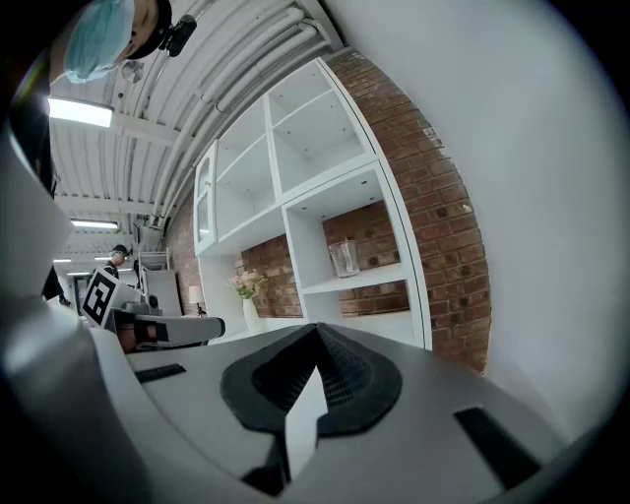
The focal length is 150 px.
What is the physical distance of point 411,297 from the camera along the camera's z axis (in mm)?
261

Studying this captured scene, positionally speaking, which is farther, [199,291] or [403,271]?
[199,291]

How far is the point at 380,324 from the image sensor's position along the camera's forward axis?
19.81 inches

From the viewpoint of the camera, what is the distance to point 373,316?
0.521 meters

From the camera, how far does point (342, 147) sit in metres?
0.577

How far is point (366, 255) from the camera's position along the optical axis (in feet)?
1.987

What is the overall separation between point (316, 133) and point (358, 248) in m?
0.519

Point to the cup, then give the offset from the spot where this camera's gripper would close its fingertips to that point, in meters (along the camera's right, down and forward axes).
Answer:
(345,259), offset (0.084, -0.029, 0.290)

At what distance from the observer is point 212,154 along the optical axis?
679 mm

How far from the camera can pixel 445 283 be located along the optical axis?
1.493 ft

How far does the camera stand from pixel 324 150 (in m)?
0.617

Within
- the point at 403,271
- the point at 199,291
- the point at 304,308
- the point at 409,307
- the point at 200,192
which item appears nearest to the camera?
the point at 403,271

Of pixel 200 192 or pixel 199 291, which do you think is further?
pixel 199 291

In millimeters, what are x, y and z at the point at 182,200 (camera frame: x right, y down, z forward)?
(-2347, -883, 2005)

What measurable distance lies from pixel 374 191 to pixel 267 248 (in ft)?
2.292

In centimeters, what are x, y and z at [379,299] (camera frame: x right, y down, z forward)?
(26.2, 20.5, 57.8)

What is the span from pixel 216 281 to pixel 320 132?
98.1 cm

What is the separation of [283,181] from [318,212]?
0.154 m
